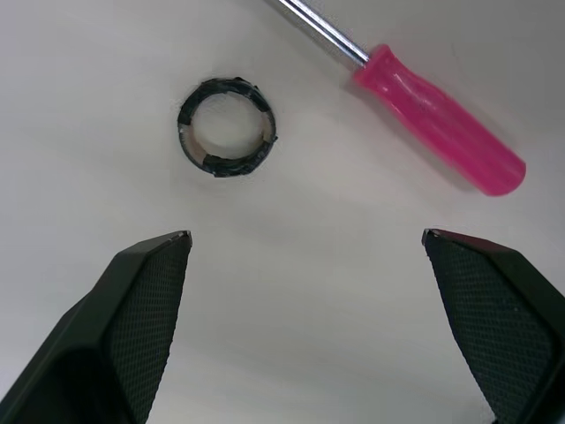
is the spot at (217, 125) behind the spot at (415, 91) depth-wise Yes.
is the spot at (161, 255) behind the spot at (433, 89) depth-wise No.
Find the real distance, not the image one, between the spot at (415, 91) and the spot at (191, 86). Roughly 9.5 centimeters.
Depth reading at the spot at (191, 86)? Roughly 15.3 centimeters.
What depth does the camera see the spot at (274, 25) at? Roughly 14.1 centimeters.
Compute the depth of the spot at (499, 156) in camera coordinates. Roughly 14.0 centimeters.
